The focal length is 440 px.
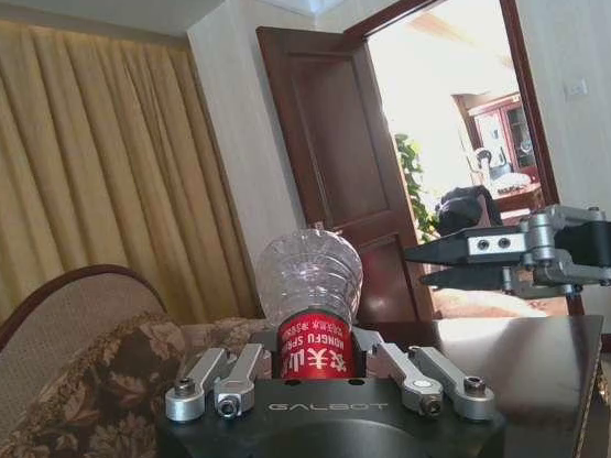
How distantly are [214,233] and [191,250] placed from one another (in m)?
0.212

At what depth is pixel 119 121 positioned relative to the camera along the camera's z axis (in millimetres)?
2508

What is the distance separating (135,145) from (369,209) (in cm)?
142.9

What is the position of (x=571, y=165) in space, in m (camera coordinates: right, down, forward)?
(1.275, -0.302, 2.111)

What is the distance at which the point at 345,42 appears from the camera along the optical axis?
2.593 m

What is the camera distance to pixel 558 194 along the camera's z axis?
2.176 m

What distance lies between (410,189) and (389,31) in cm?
100.4

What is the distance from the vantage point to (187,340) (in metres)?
1.622

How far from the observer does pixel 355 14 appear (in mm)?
2645

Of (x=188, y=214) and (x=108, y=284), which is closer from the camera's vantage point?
(x=108, y=284)

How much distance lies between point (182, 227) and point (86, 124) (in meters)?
0.792

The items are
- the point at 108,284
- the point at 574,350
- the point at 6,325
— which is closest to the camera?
the point at 574,350

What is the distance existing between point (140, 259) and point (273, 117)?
3.594 ft

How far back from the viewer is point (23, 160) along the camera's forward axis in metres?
2.059

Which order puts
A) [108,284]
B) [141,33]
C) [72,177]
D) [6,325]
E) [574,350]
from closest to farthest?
1. [574,350]
2. [6,325]
3. [108,284]
4. [72,177]
5. [141,33]

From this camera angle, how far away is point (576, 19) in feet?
6.536

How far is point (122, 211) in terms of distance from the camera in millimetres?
2414

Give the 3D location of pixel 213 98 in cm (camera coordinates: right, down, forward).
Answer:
(-52.6, -74.1, 246.7)

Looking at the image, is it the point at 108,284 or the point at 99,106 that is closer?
the point at 108,284

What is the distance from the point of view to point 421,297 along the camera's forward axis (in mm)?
2672

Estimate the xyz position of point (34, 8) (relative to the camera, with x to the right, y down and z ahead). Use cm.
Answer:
(-124.5, -101.5, 196.9)

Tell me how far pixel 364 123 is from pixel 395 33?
2.040ft

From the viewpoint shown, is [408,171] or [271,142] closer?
[271,142]
